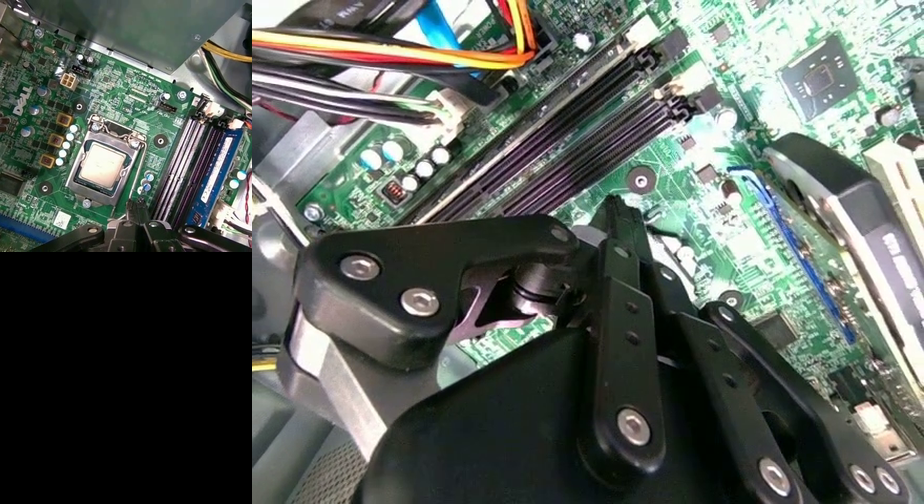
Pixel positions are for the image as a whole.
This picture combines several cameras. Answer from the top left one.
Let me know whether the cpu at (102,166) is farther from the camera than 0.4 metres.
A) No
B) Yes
A)

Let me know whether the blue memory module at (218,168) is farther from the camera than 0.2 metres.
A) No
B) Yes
A)

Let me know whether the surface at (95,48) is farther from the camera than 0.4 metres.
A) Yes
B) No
B)

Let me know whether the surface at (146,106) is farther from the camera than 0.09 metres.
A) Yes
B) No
A)

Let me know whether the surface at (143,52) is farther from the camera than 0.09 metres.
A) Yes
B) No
A)

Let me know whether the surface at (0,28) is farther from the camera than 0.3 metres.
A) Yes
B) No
B)

